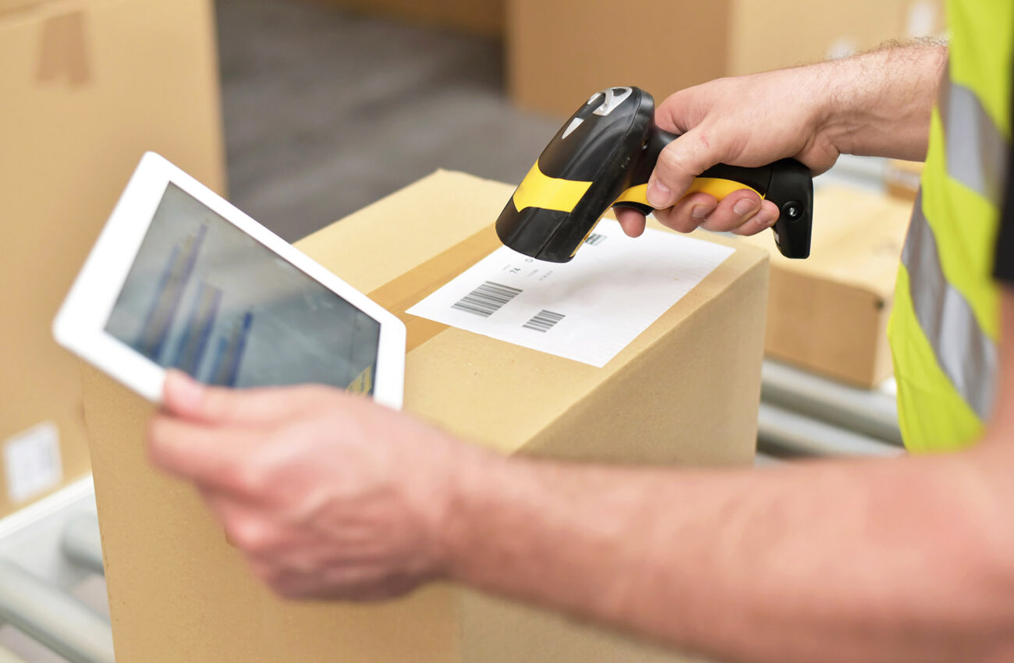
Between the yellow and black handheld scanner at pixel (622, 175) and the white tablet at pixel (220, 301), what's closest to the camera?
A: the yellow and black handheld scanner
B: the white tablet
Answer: B: the white tablet
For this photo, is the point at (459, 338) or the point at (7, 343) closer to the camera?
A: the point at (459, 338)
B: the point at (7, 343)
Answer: A: the point at (459, 338)
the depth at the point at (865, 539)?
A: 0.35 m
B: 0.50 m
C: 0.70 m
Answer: C: 0.70 m
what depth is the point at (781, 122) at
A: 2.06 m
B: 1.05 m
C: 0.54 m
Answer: B: 1.05 m
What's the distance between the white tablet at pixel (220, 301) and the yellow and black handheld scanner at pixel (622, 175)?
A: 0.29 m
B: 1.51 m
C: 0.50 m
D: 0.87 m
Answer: A: 0.29 m
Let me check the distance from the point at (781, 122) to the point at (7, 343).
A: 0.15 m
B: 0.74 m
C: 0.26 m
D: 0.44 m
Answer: B: 0.74 m
